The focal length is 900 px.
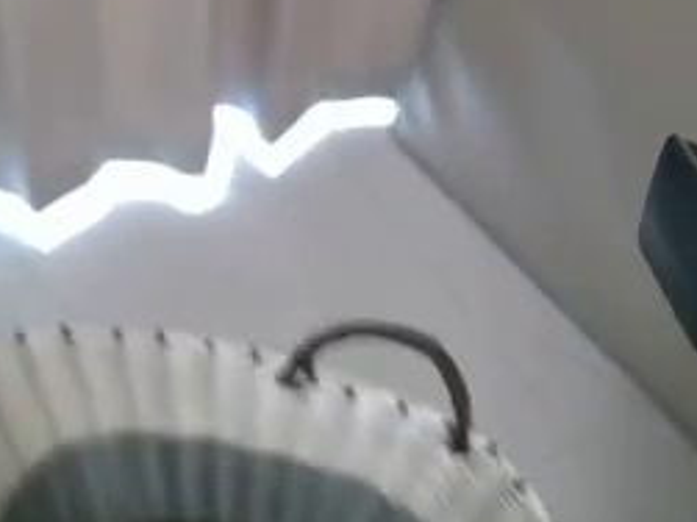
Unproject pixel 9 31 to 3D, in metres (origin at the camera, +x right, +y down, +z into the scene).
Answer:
(-0.373, -0.251, 0.942)

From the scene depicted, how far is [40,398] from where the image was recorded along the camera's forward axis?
754mm

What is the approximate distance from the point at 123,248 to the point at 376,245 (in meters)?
0.383

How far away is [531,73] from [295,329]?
0.487 metres

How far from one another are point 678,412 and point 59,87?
910 millimetres

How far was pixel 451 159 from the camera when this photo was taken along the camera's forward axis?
1469 mm

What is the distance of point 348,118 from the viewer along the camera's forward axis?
1492mm

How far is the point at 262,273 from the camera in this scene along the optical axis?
1.311m

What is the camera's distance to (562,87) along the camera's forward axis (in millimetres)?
1254

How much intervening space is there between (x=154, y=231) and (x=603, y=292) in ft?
2.100

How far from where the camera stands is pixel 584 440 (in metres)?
1.264

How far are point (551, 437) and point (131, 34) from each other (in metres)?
0.757

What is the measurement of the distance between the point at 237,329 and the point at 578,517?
1.630 ft

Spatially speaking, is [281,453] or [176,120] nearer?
[281,453]

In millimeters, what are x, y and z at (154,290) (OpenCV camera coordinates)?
(-273, 41, 1245)

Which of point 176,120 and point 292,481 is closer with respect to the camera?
point 292,481

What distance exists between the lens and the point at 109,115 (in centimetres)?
112.2

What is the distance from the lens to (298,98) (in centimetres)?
135.7

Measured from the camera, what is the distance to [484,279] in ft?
4.598

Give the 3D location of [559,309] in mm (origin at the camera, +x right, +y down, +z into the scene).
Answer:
(307, 70, 1387)
